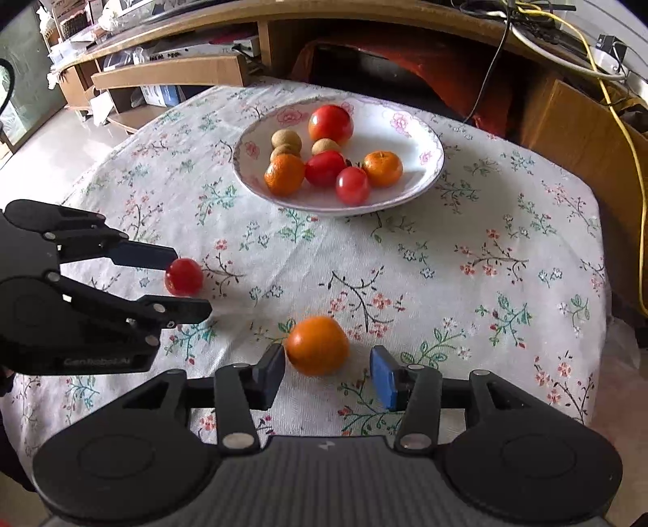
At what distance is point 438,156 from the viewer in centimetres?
22.2

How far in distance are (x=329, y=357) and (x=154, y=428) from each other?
88 millimetres

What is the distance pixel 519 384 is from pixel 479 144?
10.12 inches

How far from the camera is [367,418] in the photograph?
153 millimetres

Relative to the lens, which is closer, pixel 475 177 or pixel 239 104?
pixel 475 177

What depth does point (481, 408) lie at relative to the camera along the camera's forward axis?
0.218ft

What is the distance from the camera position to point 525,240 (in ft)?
0.680

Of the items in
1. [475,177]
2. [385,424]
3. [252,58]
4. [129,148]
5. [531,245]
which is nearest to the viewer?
[385,424]

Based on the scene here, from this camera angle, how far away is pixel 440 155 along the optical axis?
0.219m

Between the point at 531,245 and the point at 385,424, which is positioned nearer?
the point at 385,424

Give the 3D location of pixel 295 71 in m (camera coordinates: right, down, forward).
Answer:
(-0.050, -0.335, 0.394)

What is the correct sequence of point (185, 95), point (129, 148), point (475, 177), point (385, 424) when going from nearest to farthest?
point (385, 424), point (475, 177), point (129, 148), point (185, 95)

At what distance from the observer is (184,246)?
0.226 meters

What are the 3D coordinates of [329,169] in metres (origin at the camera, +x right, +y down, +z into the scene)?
(0.002, -0.086, 0.222)

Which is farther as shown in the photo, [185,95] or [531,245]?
[185,95]

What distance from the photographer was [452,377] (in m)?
0.161

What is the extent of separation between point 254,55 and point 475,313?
487 millimetres

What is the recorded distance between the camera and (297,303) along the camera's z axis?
196 mm

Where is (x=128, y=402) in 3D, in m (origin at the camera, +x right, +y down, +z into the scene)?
(-0.052, 0.032, 0.062)

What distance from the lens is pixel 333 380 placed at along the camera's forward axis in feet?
0.550

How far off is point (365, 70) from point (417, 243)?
357 millimetres

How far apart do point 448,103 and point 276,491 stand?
1.485ft

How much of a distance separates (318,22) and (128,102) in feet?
2.376
